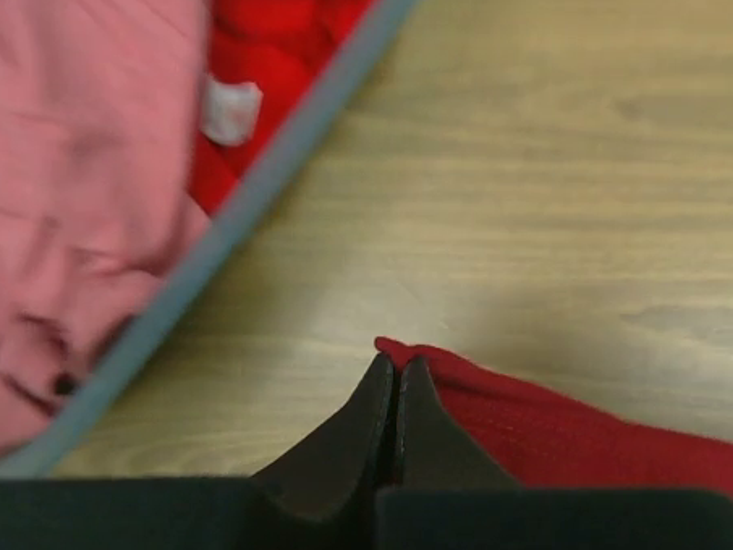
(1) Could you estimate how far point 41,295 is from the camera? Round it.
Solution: 26 cm
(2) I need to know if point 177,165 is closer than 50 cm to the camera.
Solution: yes
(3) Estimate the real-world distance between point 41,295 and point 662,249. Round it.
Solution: 25 cm
